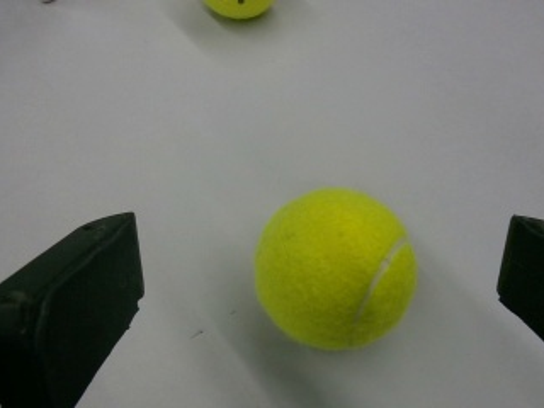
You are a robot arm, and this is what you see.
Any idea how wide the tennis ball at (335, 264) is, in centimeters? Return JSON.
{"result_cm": 6.0}
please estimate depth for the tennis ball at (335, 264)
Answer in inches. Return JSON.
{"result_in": 4.9}
